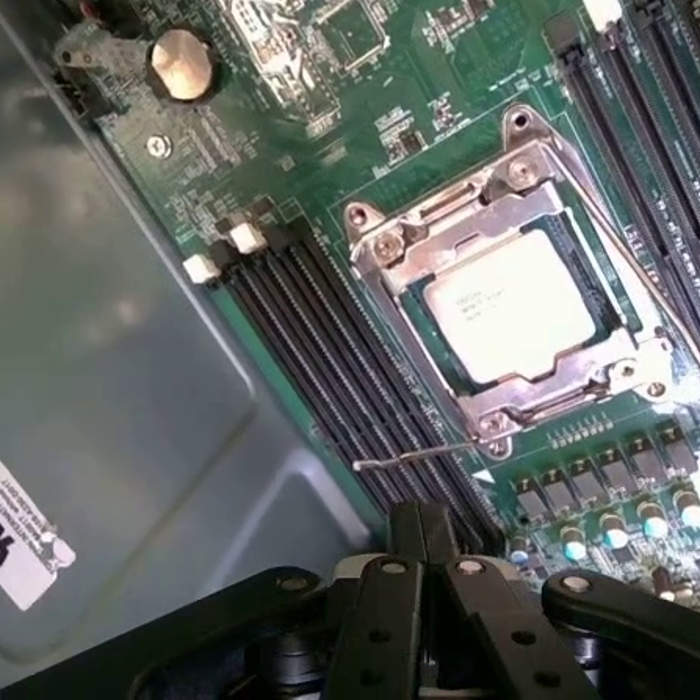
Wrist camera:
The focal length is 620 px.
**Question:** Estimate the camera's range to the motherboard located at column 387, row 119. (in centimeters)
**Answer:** Approximately 18.4 cm.

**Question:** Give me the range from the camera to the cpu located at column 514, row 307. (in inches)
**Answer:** Approximately 7.4 in.

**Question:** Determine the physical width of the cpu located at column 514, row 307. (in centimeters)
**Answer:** Approximately 4.2 cm.

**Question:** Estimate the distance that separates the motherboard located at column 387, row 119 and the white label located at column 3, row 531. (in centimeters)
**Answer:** Approximately 14.4 cm.

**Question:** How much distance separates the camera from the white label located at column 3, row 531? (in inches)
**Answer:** Approximately 5.0 in.

